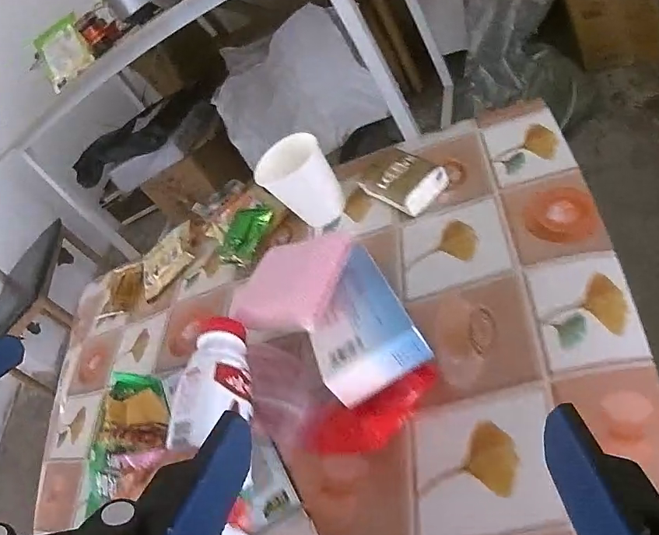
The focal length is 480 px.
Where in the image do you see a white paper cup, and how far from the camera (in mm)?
[302, 177], 458 mm

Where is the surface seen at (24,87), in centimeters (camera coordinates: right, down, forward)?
(-144.1, -84.2, 178.6)

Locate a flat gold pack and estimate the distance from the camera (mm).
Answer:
(407, 183), 445 mm

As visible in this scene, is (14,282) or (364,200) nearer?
(364,200)

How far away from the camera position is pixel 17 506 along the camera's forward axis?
4.443ft

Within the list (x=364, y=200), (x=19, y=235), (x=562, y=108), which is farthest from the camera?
(x=19, y=235)

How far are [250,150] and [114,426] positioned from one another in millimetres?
1197

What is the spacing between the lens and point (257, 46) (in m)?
1.472

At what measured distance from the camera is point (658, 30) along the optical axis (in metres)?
1.027

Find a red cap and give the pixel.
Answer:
[222,326]

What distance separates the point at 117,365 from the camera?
56.4 centimetres

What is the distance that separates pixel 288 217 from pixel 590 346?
0.371 m

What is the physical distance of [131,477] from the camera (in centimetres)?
29.0

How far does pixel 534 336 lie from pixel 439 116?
1.206m

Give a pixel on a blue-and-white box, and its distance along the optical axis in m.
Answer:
[367, 334], 0.326 m

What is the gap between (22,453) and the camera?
153.9cm

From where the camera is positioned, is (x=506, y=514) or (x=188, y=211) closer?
(x=506, y=514)

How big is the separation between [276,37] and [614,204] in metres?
1.105

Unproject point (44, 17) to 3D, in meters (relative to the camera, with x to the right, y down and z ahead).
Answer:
(-1.490, -1.273, 1.881)

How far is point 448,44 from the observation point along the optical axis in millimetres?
1447

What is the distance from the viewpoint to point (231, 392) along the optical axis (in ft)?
1.082
